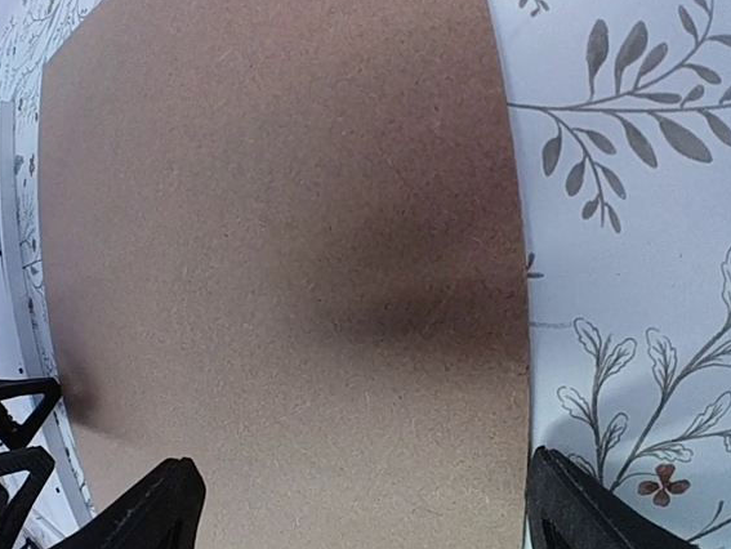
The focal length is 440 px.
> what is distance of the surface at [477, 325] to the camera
I'd say 4.0 in.
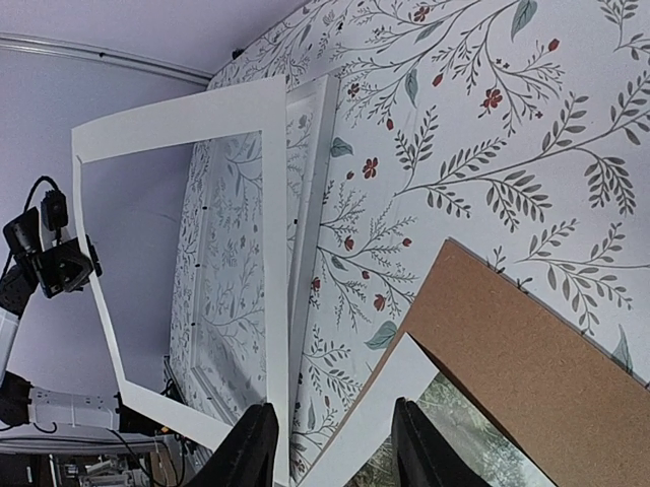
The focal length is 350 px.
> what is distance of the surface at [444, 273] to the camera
I'd say 7.7 in.
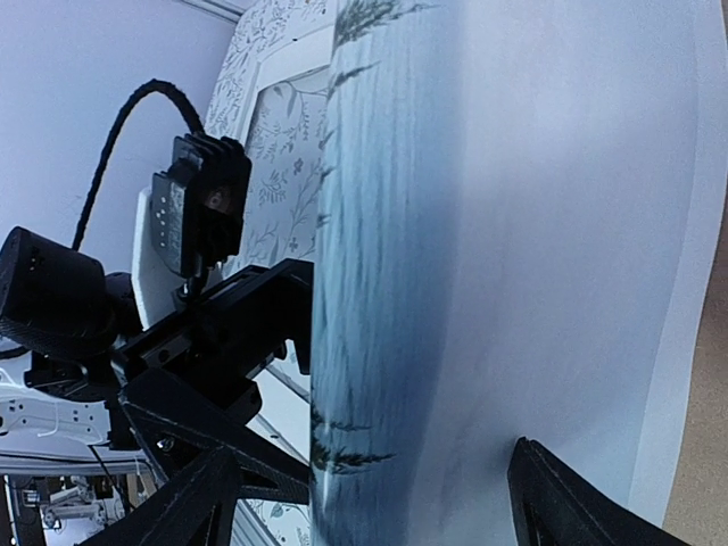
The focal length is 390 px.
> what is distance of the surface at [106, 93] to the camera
I'd say 21.9 in.
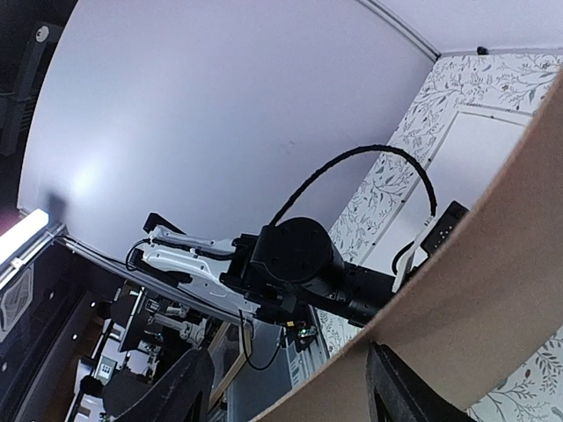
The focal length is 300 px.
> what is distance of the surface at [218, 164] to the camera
I'd say 30.3 in.
